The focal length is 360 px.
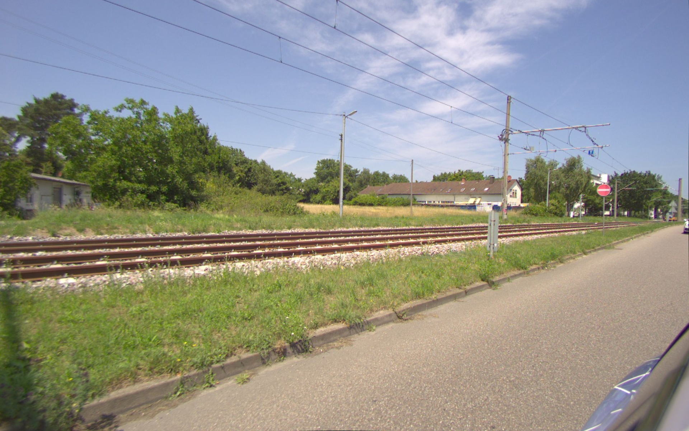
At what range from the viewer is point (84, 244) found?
8.95m

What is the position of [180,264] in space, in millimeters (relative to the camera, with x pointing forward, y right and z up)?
(6104, -2732, -883)

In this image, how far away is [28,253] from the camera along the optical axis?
278 inches

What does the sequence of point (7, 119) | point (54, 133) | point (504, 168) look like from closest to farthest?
1. point (54, 133)
2. point (504, 168)
3. point (7, 119)

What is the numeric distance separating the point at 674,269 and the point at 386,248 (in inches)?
305

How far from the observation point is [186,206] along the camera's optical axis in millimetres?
27724

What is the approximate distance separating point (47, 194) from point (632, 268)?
5228 cm

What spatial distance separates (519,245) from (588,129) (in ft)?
66.5

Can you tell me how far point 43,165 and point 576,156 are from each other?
99019mm

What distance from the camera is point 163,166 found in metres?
27.2

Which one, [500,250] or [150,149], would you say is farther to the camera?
[150,149]

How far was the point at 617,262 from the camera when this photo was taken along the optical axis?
1073 cm

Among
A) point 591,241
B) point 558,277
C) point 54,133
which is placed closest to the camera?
point 558,277

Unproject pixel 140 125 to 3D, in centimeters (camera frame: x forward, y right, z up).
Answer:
(2756, -1543, 638)

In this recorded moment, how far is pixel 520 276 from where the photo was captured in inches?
324

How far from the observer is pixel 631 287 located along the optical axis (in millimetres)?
7235

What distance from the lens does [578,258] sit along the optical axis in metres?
11.4

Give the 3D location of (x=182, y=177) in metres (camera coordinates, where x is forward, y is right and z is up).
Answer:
(30.73, -13.57, 2.82)

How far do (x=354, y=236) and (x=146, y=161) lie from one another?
69.9 feet

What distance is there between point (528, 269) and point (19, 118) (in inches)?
3659

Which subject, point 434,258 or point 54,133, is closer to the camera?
point 434,258

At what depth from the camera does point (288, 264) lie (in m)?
6.42

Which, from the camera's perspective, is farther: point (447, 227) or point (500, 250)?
point (447, 227)
